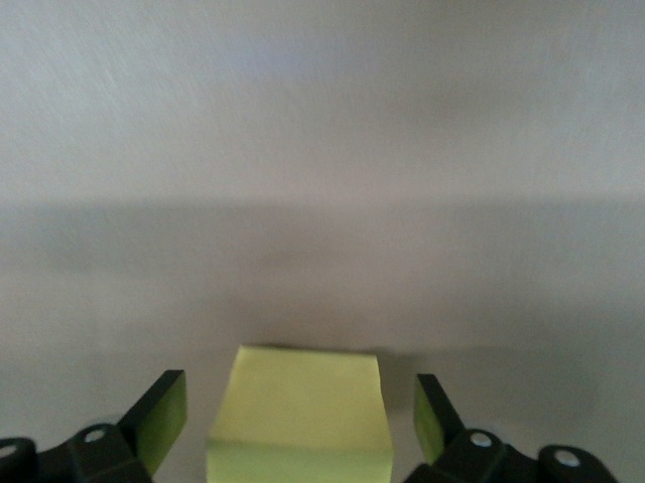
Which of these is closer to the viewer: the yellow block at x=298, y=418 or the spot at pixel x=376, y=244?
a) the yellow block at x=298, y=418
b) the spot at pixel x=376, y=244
a
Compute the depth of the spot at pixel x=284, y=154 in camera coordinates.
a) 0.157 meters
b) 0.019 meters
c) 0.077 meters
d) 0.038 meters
a
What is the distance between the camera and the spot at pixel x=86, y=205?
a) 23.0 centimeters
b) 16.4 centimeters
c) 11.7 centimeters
b
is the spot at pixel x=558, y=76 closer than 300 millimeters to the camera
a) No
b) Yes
b
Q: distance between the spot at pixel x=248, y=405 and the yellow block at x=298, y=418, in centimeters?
1.9 centimeters.
